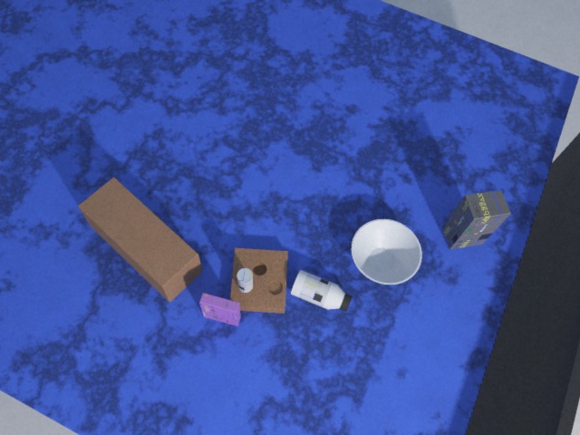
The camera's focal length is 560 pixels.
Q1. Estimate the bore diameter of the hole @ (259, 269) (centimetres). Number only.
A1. 2.5

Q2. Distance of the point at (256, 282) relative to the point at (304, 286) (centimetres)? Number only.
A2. 8.7

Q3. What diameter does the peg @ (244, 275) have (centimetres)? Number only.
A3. 2.7

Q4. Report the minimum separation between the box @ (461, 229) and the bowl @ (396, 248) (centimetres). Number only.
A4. 6.9

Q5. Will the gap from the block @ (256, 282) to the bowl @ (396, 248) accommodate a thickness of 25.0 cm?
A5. no

